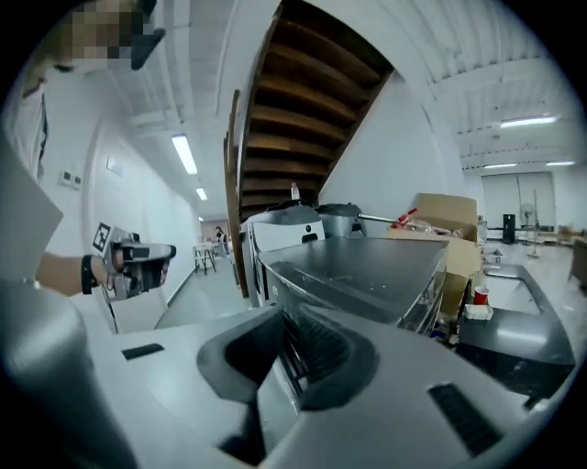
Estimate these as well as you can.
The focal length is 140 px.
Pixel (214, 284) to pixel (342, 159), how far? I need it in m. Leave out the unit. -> 3.05
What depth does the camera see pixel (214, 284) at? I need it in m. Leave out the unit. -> 2.44
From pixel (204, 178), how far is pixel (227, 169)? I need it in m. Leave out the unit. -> 1.95
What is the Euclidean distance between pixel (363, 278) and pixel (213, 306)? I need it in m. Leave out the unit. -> 2.08
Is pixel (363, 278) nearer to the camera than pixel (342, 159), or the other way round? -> pixel (363, 278)
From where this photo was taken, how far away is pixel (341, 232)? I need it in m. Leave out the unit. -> 1.28
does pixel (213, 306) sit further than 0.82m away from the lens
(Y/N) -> Y
